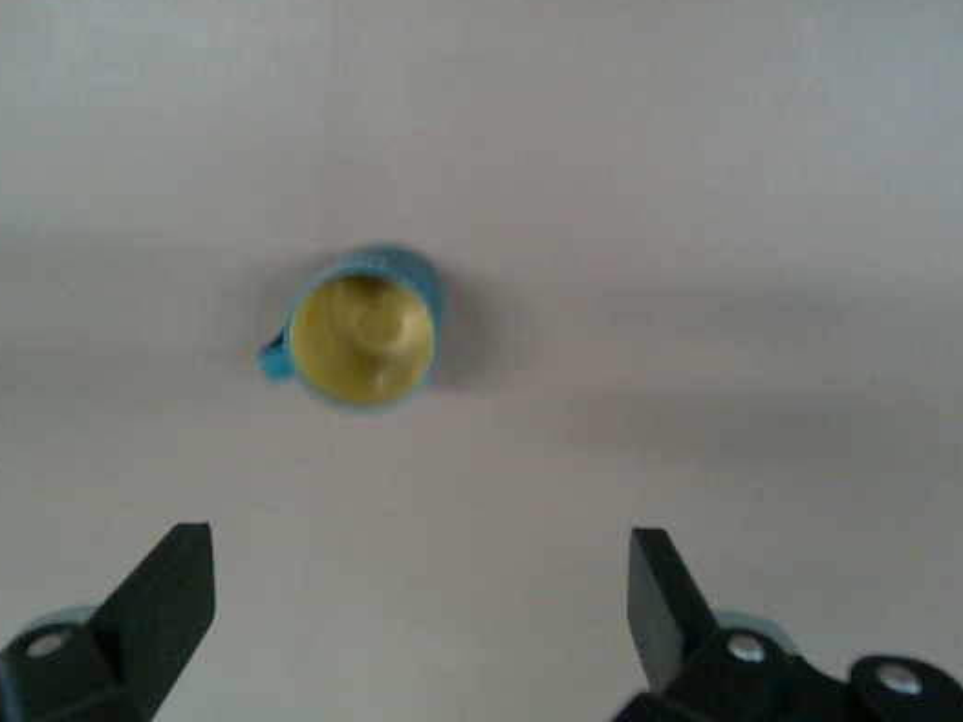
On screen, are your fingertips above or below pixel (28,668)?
Above
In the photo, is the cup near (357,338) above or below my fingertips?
Above
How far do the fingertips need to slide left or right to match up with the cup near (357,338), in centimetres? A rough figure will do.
Left 6 centimetres
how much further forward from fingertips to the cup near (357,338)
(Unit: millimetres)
About 307 millimetres
